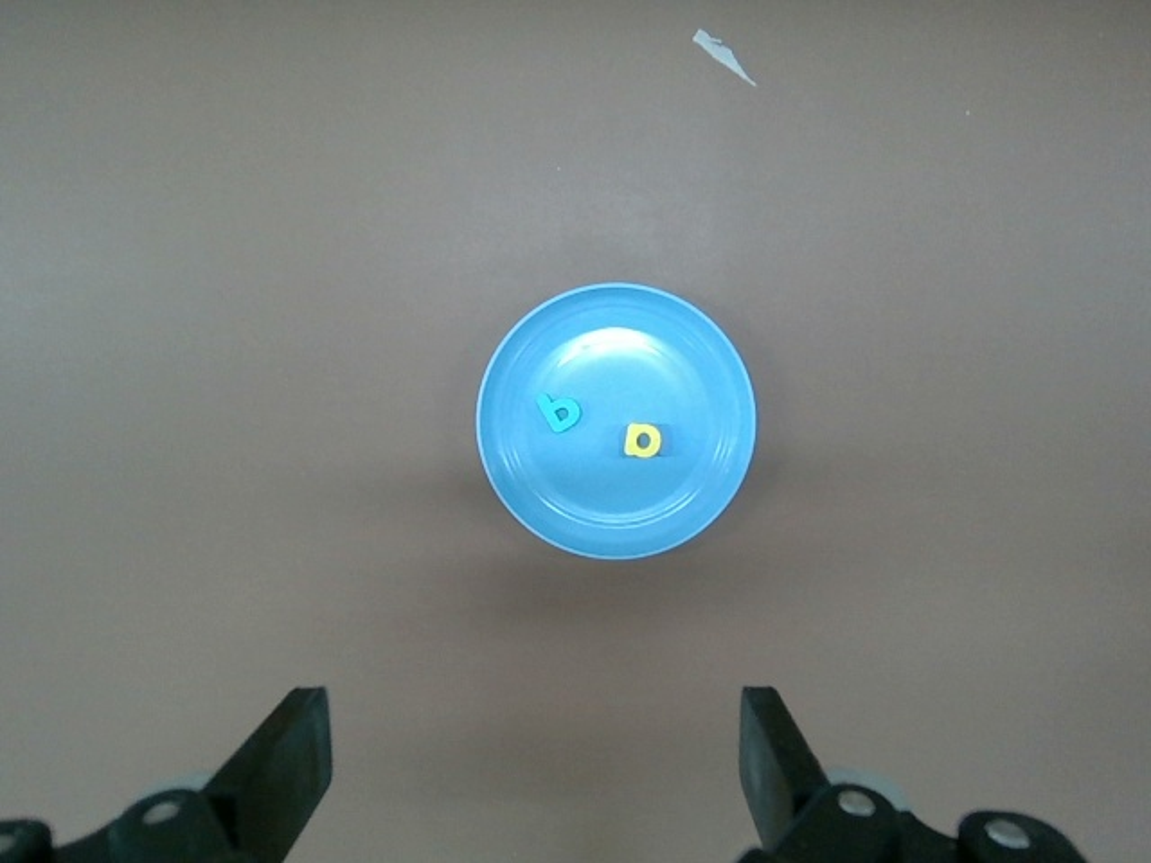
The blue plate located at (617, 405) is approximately 19.6 cm in width.
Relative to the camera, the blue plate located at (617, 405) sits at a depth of 51.1 cm.
